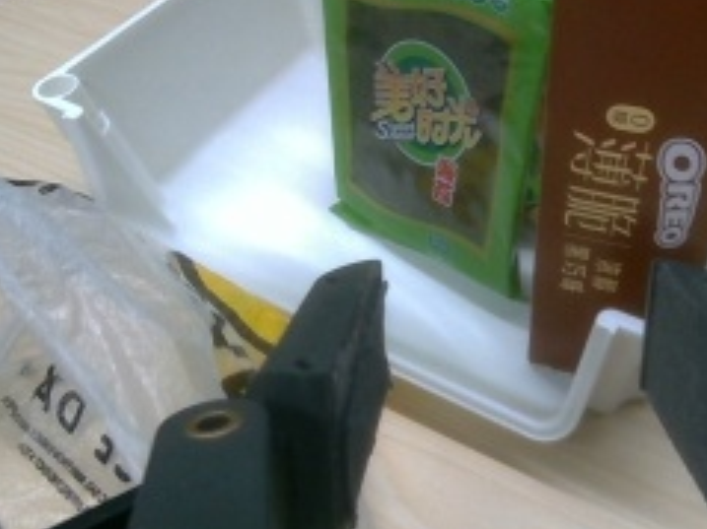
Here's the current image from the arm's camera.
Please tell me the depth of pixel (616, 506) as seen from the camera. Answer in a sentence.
The camera depth at pixel (616, 506) is 0.222 m.
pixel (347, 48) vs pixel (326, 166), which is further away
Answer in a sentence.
Between pixel (347, 48) and pixel (326, 166), the greater distance from the camera belongs to pixel (326, 166).
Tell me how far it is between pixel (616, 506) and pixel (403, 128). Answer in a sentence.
The straight-line distance between pixel (616, 506) and pixel (403, 128) is 0.170 m.
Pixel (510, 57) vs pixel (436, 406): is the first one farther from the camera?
no
